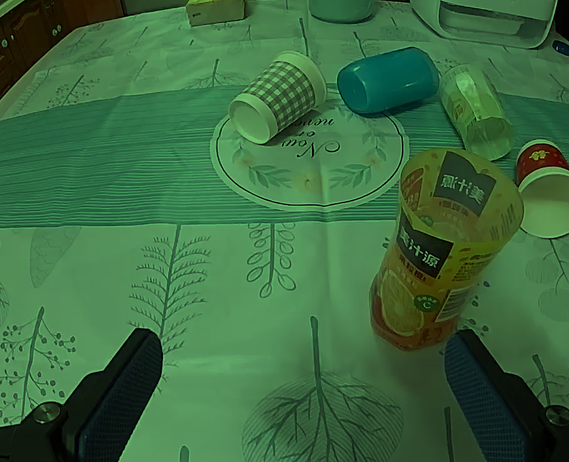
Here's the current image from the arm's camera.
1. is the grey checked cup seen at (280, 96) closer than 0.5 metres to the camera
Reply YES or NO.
YES
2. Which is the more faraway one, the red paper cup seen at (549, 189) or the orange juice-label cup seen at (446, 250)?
Between the red paper cup seen at (549, 189) and the orange juice-label cup seen at (446, 250), the one lying at greater depth is the red paper cup.
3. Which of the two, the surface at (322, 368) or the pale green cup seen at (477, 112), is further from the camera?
Comparing the pale green cup seen at (477, 112) and the surface at (322, 368), the more distant object is the pale green cup seen at (477, 112).
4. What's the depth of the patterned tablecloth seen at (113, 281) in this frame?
The camera sees the patterned tablecloth seen at (113, 281) at a depth of 0.294 metres.
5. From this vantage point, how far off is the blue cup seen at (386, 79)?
The distance from the camera to the blue cup seen at (386, 79) comes out to 0.380 metres.
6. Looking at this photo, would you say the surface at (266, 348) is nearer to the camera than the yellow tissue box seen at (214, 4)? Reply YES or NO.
YES
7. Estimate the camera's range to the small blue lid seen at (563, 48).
The small blue lid seen at (563, 48) has a depth from the camera of 0.566 metres.
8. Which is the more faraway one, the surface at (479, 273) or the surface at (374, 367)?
Seen from the camera, of the surface at (479, 273) and the surface at (374, 367) the further one is the surface at (374, 367).
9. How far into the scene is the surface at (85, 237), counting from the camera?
Along the camera's viewing axis, the surface at (85, 237) is 0.324 metres out.
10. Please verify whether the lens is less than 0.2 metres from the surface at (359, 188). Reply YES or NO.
NO
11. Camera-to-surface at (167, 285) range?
The depth of the surface at (167, 285) is 0.290 metres.
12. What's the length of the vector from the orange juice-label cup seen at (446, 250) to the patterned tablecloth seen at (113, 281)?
Going straight from the orange juice-label cup seen at (446, 250) to the patterned tablecloth seen at (113, 281) covers 0.253 metres.
